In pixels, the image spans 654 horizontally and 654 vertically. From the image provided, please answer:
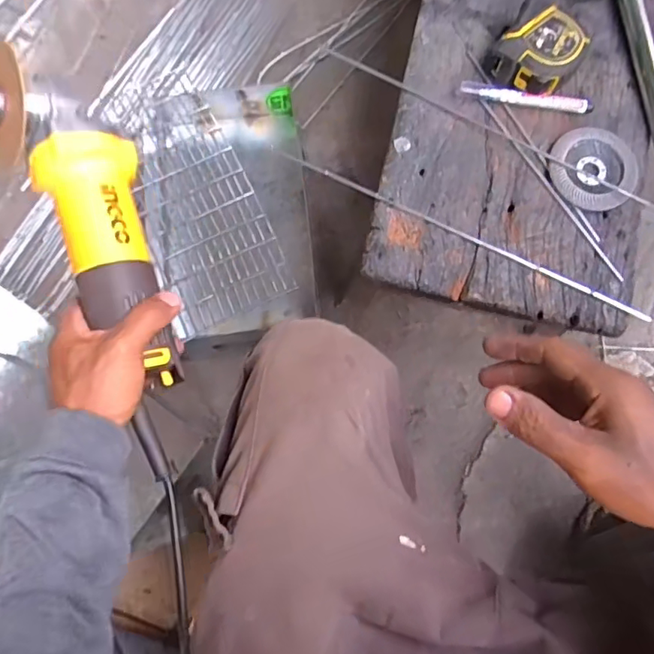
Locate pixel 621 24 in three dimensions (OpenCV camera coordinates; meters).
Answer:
(0.294, -0.303, 0.486)

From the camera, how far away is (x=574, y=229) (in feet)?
1.53

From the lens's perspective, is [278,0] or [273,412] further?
[278,0]

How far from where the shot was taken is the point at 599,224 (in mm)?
465

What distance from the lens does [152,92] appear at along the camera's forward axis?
3.229ft

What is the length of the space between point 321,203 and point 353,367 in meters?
0.55

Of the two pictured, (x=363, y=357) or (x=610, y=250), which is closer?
(x=363, y=357)

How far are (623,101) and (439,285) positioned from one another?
0.27 meters

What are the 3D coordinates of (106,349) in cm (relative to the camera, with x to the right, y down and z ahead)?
(-15.0, 1.4, 38.8)

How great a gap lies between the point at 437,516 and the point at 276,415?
525 mm

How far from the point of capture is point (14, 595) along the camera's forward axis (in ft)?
1.05

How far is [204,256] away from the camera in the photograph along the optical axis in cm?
73.2

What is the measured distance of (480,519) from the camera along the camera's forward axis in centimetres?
80.7

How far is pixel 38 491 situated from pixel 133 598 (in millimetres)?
257

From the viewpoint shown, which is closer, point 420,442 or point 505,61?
point 505,61

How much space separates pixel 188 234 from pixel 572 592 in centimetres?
60.5

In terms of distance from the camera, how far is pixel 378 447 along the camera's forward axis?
1.262 ft

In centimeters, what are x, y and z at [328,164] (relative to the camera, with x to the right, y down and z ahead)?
(0.5, -27.9, 89.9)

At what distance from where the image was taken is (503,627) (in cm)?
37.6

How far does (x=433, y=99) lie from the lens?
49.7 cm

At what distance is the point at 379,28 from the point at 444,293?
66.5 centimetres

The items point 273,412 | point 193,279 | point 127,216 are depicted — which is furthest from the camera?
point 193,279

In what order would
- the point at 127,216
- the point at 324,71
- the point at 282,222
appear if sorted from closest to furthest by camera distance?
1. the point at 127,216
2. the point at 282,222
3. the point at 324,71
